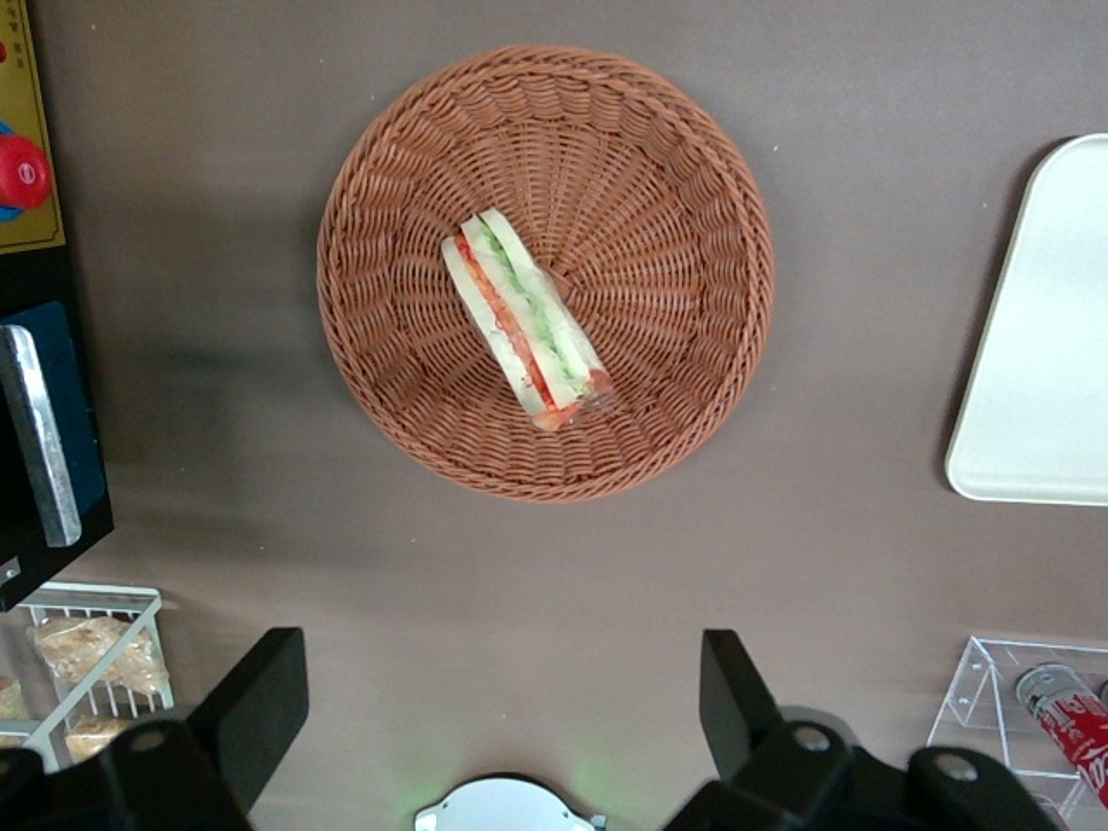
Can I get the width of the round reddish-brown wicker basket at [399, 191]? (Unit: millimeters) 291 mm
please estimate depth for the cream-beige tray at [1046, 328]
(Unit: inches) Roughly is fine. 19 in
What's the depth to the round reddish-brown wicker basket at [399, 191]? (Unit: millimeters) 443 mm
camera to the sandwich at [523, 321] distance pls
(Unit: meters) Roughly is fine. 0.40 m
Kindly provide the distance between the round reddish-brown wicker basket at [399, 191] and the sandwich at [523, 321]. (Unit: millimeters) 131 mm
